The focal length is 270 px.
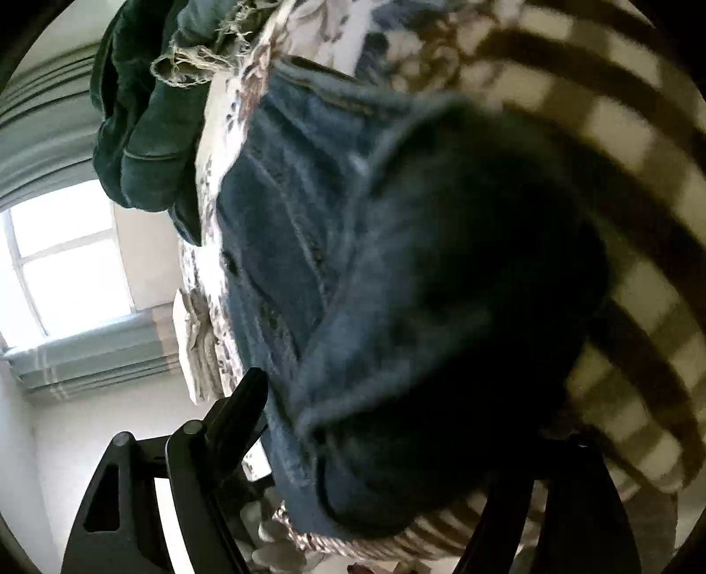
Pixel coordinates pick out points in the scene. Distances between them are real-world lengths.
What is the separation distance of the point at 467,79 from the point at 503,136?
0.138 ft

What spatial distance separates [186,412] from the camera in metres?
2.067

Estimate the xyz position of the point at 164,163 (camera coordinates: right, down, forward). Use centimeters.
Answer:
(-55.0, -40.2, 58.5)

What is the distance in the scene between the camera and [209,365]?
79.6 cm

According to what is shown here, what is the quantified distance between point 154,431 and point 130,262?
162.1 centimetres

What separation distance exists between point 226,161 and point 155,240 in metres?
2.336

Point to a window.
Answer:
(66,256)

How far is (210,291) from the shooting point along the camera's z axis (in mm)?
714

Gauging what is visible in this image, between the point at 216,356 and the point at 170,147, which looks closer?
the point at 170,147

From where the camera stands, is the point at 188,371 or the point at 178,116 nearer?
the point at 178,116

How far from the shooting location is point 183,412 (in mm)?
2057

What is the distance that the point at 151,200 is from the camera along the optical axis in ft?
2.130

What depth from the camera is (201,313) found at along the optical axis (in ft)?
2.562

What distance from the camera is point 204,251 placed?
0.725 metres

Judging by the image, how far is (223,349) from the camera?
0.696m

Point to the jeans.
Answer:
(353,265)

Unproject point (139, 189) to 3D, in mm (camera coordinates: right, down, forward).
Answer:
(-653, -341, 594)

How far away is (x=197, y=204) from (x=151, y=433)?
225.5 cm

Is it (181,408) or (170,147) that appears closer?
(170,147)
